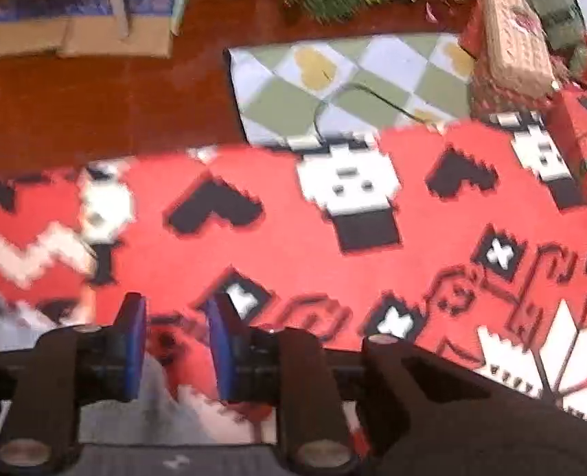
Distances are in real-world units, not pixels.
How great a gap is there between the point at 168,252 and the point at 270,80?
77.5cm

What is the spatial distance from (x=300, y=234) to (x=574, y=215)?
15.3cm

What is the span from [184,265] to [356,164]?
9.5 centimetres

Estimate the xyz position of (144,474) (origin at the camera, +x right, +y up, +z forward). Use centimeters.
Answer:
(-1.6, -2.9, 5.5)

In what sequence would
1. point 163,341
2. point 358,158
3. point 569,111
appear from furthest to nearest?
1. point 569,111
2. point 358,158
3. point 163,341

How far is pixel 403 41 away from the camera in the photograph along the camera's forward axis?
40.36 inches

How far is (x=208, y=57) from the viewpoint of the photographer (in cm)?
96.3

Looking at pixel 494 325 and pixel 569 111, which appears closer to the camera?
pixel 494 325

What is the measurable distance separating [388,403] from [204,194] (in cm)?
16.3

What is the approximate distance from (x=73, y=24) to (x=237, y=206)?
3.198 ft

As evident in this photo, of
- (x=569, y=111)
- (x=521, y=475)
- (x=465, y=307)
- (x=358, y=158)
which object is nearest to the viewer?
(x=521, y=475)

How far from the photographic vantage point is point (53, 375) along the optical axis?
0.073 m

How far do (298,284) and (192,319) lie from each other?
0.148 feet

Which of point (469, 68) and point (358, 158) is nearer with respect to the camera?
point (358, 158)

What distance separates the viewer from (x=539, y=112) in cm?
82.9

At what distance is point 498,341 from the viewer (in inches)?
8.12

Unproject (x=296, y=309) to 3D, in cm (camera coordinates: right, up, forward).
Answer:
(0.2, -2.9, 20.3)

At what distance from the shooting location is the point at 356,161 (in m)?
0.243

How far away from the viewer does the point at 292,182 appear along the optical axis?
23.3cm

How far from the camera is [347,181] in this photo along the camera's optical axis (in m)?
0.237

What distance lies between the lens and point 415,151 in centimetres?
25.1

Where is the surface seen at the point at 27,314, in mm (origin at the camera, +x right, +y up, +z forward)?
(-105, -33, 183)

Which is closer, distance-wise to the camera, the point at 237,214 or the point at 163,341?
the point at 163,341
